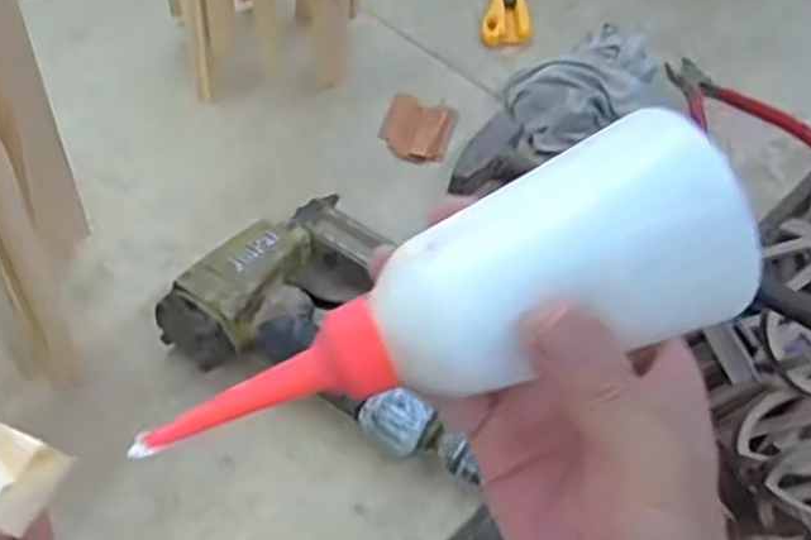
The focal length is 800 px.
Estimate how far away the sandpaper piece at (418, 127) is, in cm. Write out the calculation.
Edges: (384, 118), (449, 141)
Physical span ≈ 5.6 cm
Span in pixels = √((449 - 384)² + (141 - 118)²) = 69 px
Depth = focal length × physical span / span in pixels = 800 × 5.6 / 69 = 64.9 cm
